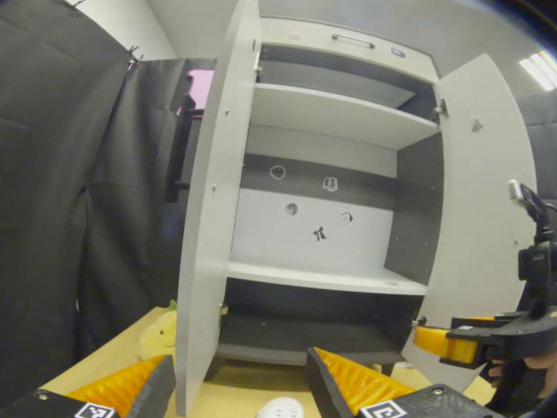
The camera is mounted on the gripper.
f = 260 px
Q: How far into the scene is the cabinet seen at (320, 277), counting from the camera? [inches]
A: 21.3 inches
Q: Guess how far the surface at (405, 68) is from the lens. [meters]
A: 0.559 meters
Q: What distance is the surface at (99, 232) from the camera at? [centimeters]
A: 84.2 centimeters
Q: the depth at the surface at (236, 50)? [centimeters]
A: 27.1 centimeters
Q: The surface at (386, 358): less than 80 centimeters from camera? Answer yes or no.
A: Yes
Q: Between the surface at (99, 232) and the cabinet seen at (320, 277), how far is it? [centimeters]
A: 87.4 centimeters
